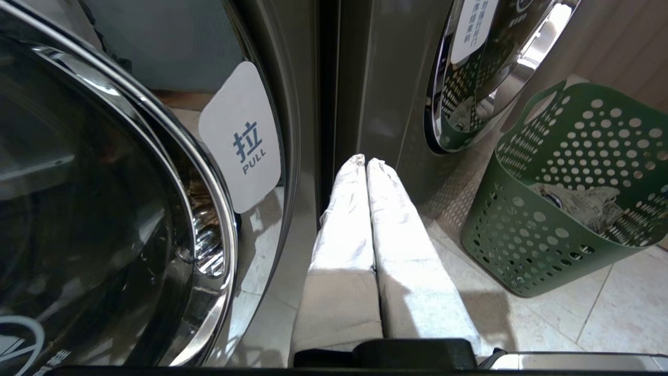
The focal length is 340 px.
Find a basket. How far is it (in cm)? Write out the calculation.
Pixel: (590, 144)
Endpoints: (535, 295), (622, 94)
Span in the image = √((622 - 535)² + (295 - 94)²) = 219 px
Real span ≈ 44.9 cm
Depth = focal length · real span / span in the image = 340 · 44.9 / 219 = 69.7 cm
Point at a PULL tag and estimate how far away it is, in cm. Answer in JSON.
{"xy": [237, 126], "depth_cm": 19.6}
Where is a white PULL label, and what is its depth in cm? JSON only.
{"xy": [476, 16], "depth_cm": 31.4}
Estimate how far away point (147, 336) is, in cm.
25.0
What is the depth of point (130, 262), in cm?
20.9
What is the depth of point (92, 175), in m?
0.161
